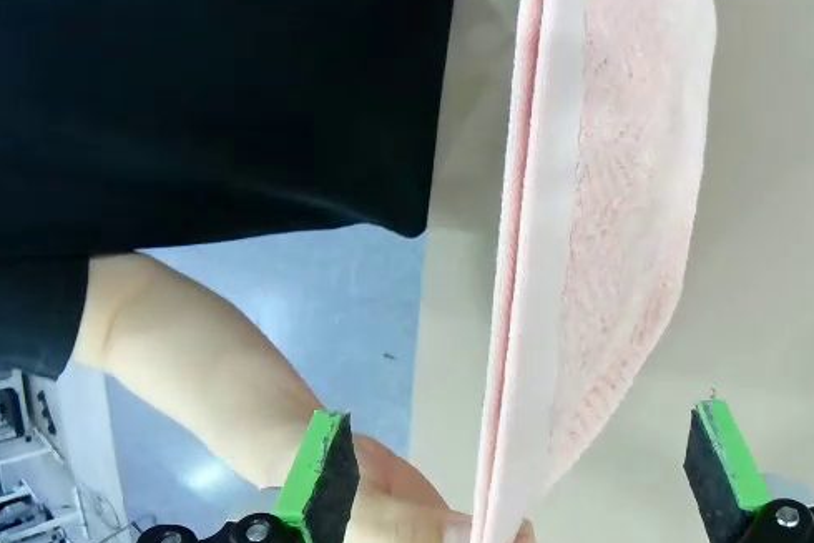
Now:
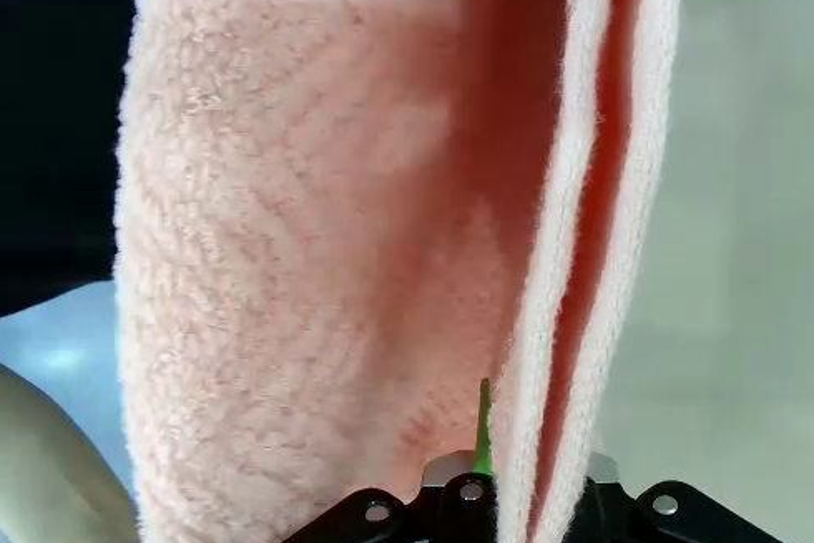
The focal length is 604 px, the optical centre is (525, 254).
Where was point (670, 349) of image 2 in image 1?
[759, 344]
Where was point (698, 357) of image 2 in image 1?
[784, 354]
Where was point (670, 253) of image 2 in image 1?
[765, 256]
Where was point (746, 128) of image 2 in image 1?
out of view
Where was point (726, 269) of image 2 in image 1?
out of view
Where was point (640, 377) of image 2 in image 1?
[730, 368]
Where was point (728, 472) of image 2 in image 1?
[802, 466]
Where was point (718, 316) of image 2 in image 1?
[804, 317]
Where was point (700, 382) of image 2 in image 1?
[783, 378]
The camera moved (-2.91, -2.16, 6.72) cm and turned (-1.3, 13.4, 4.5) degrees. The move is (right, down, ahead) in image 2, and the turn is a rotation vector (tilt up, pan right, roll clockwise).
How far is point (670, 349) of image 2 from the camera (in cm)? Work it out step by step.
In image 1: (759, 344)
Lens distortion: too large to triangulate
Depth ≈ 49.9 cm
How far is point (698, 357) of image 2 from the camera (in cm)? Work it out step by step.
In image 1: (784, 354)
Lens distortion: too large to triangulate
Depth ≈ 49.5 cm
